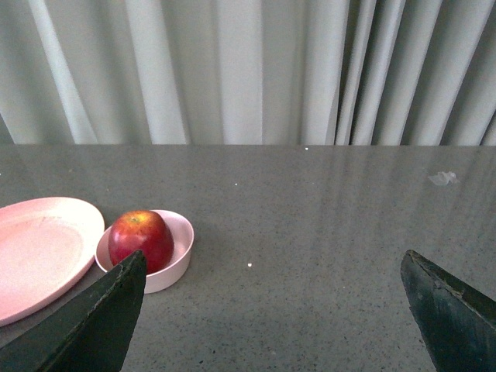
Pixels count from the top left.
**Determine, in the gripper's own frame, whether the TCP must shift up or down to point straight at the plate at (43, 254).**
Move down.

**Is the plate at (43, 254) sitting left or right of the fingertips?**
Confirmed: left.

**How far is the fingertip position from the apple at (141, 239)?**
About 11.1 inches from the apple at (141, 239).

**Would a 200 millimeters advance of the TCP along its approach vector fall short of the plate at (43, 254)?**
Yes.

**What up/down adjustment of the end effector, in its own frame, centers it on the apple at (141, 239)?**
Move the gripper 6.1 inches down.

